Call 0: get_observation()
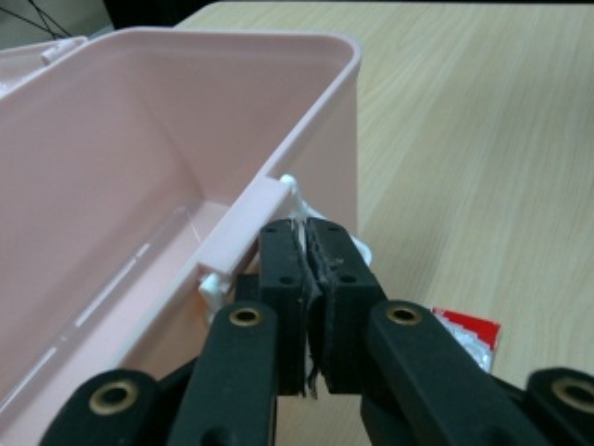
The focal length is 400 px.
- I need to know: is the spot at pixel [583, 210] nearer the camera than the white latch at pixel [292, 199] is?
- no
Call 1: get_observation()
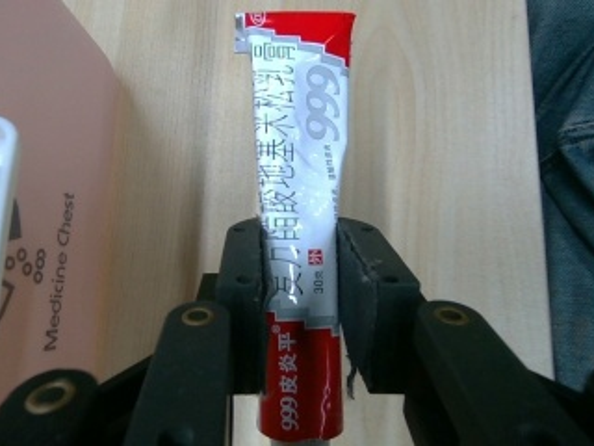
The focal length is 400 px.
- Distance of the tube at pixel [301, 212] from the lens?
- ~8.9 cm
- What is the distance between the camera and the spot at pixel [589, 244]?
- ~22.4 cm
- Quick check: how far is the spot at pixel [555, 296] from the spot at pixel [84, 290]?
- ~22.8 cm
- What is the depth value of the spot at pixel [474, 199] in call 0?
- ~27.2 cm
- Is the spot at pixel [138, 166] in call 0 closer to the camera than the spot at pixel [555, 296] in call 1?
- no
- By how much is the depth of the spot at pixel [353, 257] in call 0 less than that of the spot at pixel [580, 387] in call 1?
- 11.7 cm
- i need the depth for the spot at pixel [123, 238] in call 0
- ~26.7 cm
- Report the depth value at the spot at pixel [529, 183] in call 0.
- ~27.7 cm
